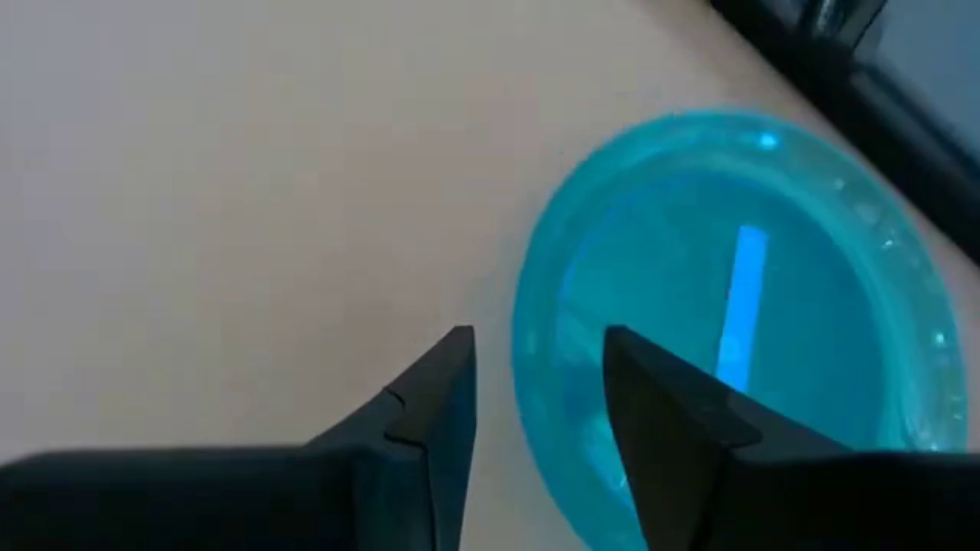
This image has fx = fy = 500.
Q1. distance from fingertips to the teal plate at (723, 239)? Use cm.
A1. 9.7 cm

